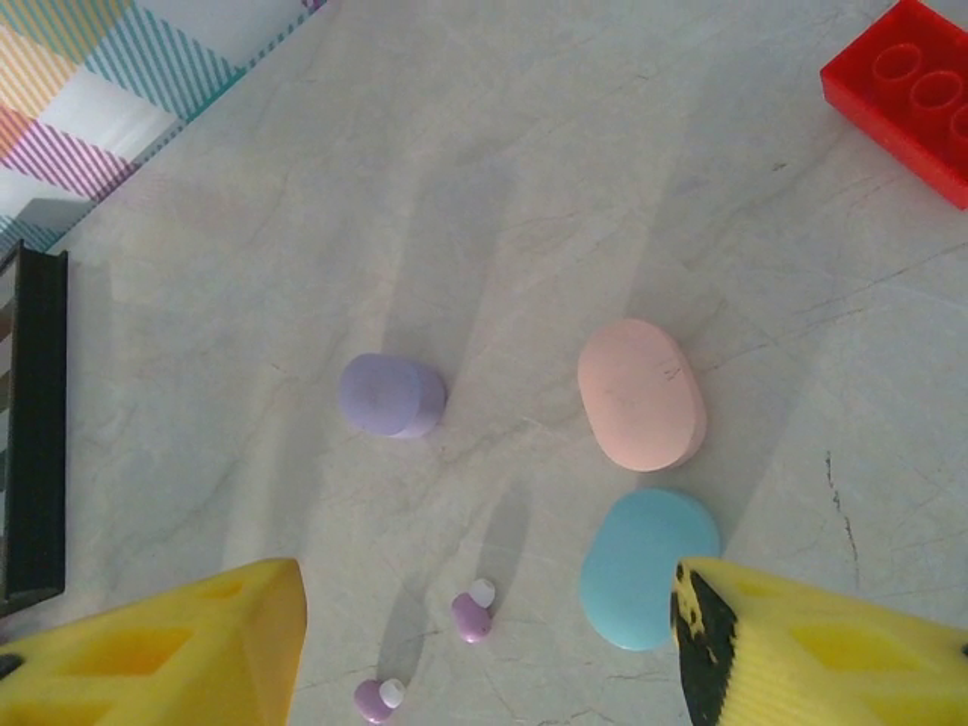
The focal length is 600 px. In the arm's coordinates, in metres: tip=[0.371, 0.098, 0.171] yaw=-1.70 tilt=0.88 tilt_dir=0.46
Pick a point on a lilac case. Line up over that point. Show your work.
Lilac case: at (390, 394)
Spot straight below the gripper: (709, 543)
Error right in the picture ≈ -0.143 m
Error up in the picture ≈ 0.068 m
Picture right, in the arm's axes = (cos(yaw), sin(yaw)) = (cos(-1.70), sin(-1.70)) = (-0.129, -0.992)
Picture up, in the arm's axes = (-sin(yaw), cos(yaw)) = (0.992, -0.129)
Move = error right · picture right + error up · picture up = -0.143 · (-0.129, -0.992) + 0.068 · (0.992, -0.129) = (0.086, 0.133) m
Target = tip + move = (0.371, 0.098) + (0.086, 0.133) = (0.457, 0.231) m
Distance to move = √(0.086² + 0.133²) = 0.158 m
Already lined up (within 0.02 m)? 0.158 ≥ 0.02, so no
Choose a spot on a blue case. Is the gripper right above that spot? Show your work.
Blue case: at (646, 567)
Spot straight below the gripper: (709, 543)
Error right in the picture ≈ -0.022 m
Error up in the picture ≈ -0.009 m
Picture right, in the arm's axes = (cos(yaw), sin(yaw)) = (cos(-1.70), sin(-1.70)) = (-0.129, -0.992)
Picture up, in the arm's axes = (-sin(yaw), cos(yaw)) = (0.992, -0.129)
Move = error right · picture right + error up · picture up = -0.022 · (-0.129, -0.992) + (-0.009) · (0.992, -0.129) = (-0.006, 0.023) m
Target = tip + move = (0.371, 0.098) + (-0.006, 0.023) = (0.365, 0.121) m
Distance to move = √((-0.006)² + 0.023²) = 0.024 m
Lined up (within 0.02 m)? 0.024 ≥ 0.02, so no
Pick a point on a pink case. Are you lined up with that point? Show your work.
Pink case: at (643, 390)
Spot straight below the gripper: (709, 543)
Error right in the picture ≈ -0.017 m
Error up in the picture ≈ 0.054 m
Picture right, in the arm's axes = (cos(yaw), sin(yaw)) = (cos(-1.70), sin(-1.70)) = (-0.129, -0.992)
Picture up, in the arm's axes = (-sin(yaw), cos(yaw)) = (0.992, -0.129)
Move = error right · picture right + error up · picture up = -0.017 · (-0.129, -0.992) + 0.054 · (0.992, -0.129) = (0.056, 0.010) m
Target = tip + move = (0.371, 0.098) + (0.056, 0.010) = (0.427, 0.108) m
Distance to move = √(0.056² + 0.010²) = 0.057 m
Lined up (within 0.02 m)? 0.057 ≥ 0.02, so no
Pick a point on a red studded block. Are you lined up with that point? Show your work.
Red studded block: at (908, 89)
Spot straight below the gripper: (709, 543)
Error right in the picture ≈ 0.078 m
Error up in the picture ≈ 0.140 m
Picture right, in the arm's axes = (cos(yaw), sin(yaw)) = (cos(-1.70), sin(-1.70)) = (-0.129, -0.992)
Picture up, in the arm's axes = (-sin(yaw), cos(yaw)) = (0.992, -0.129)
Move = error right · picture right + error up · picture up = 0.078 · (-0.129, -0.992) + 0.140 · (0.992, -0.129) = (0.129, -0.095) m
Target = tip + move = (0.371, 0.098) + (0.129, -0.095) = (0.500, 0.003) m
Distance to move = √(0.129² + (-0.095)²) = 0.160 m
Lined up (within 0.02 m)? 0.160 ≥ 0.02, so no
